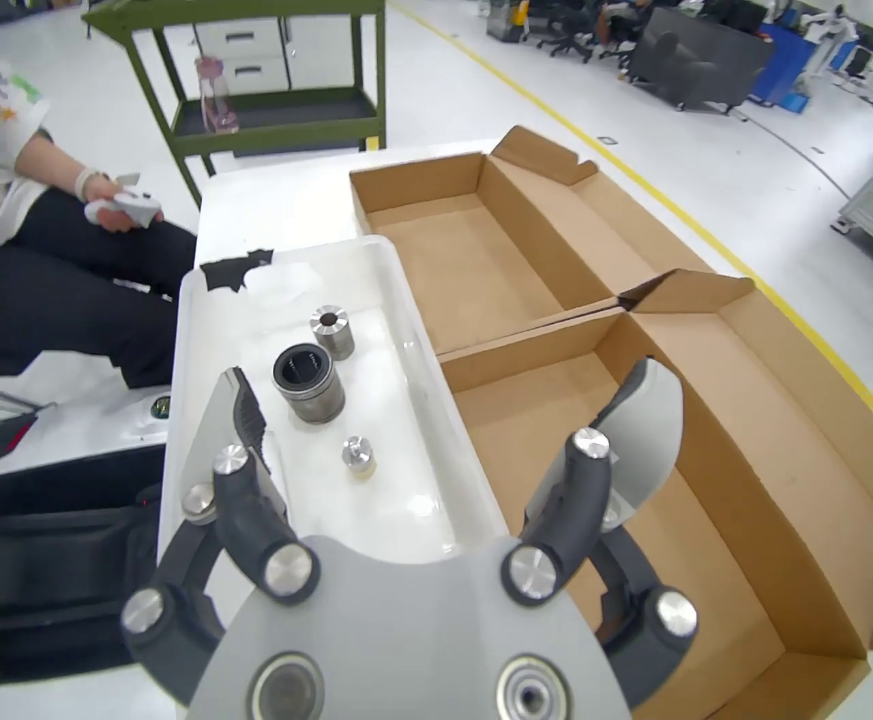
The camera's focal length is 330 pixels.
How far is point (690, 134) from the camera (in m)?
2.024
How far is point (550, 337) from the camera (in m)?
0.315
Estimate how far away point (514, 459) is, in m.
0.303
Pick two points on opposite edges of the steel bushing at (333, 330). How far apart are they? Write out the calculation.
Physical span ≈ 6.0 cm
Endpoints: (322, 307), (347, 357)
Span in the image = √((347 - 322)² + (357 - 307)²) = 56 px
